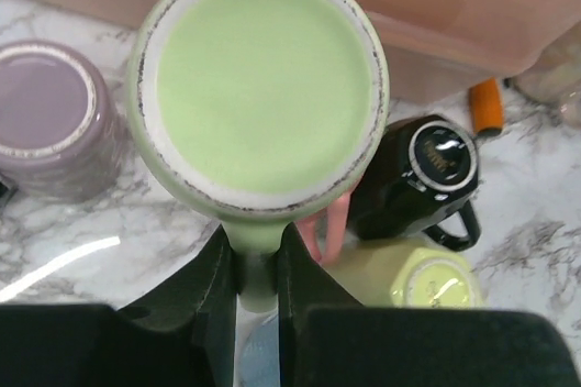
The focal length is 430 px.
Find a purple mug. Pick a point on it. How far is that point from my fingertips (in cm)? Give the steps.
Where the fingertips would meet: pixel (259, 231), depth ≈ 14.9 cm
Purple mug: pixel (29, 117), depth ≈ 24.4 cm
Ahead = object depth - fingertip depth = 24.4 - 14.9 = 9.5 cm
Right of the fingertips ≈ -13.6 cm
Down from the fingertips ≈ -5.3 cm
Straight-line distance = √(ahead² + right² + down²) = √(9.5² + (-13.6)² + (-5.3)²) = 17.4 cm
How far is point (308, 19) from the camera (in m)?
0.090
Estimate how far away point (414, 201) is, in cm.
27.7
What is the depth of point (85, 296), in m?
0.310
